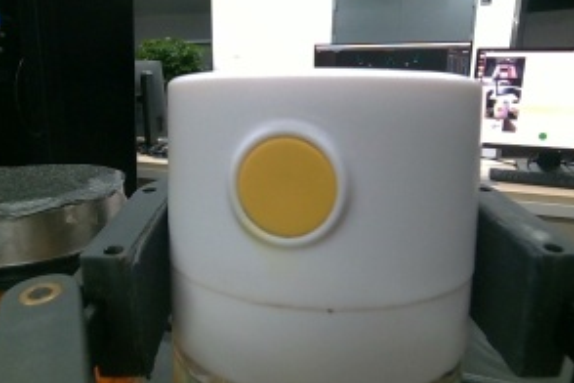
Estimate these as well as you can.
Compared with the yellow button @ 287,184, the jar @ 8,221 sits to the left in the photo.
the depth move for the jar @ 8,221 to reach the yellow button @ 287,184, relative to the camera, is closer
